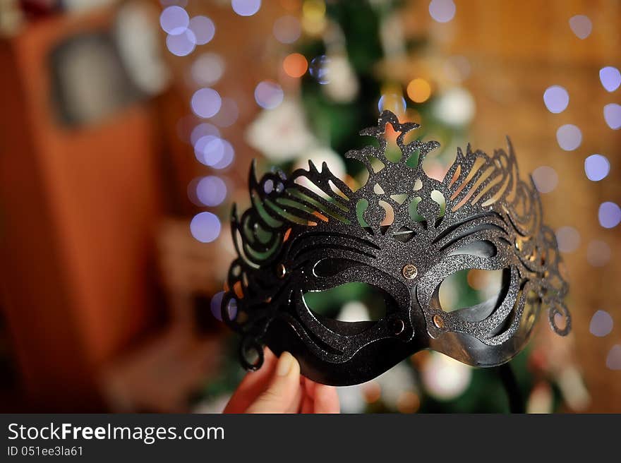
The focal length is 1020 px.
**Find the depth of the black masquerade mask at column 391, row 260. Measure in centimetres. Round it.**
58 centimetres.

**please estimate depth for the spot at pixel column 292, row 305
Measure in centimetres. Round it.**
60 centimetres.

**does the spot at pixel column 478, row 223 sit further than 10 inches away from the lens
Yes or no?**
Yes.

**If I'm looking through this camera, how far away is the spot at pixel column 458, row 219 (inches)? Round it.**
23 inches.

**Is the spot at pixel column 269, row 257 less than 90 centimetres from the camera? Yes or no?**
Yes.

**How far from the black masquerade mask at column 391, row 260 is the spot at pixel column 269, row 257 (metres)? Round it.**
0.08 metres.

